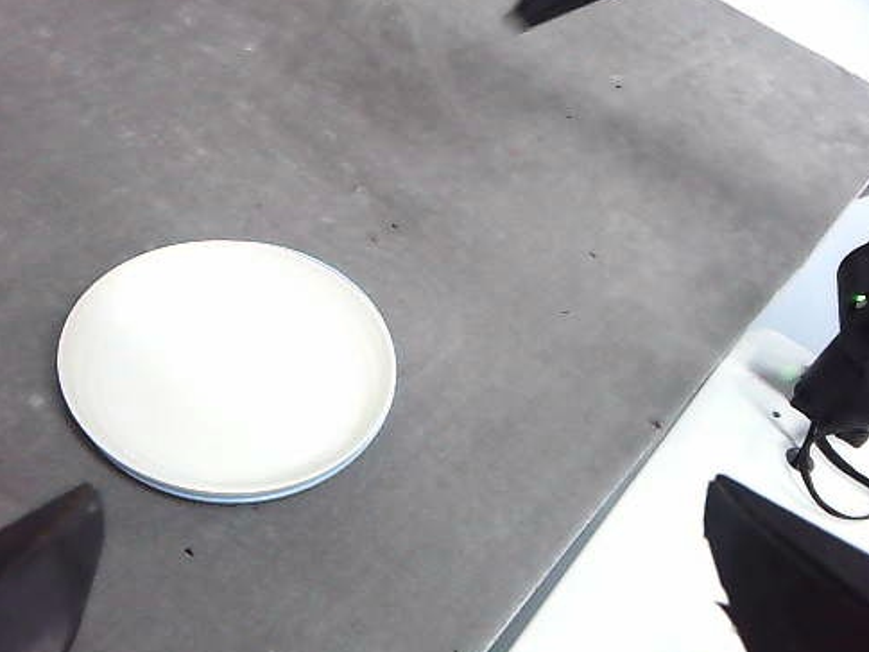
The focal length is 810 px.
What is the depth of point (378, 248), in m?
0.63
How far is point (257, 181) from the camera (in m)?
0.66
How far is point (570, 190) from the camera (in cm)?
72.0
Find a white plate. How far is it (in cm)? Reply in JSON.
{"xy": [228, 366], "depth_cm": 53.4}
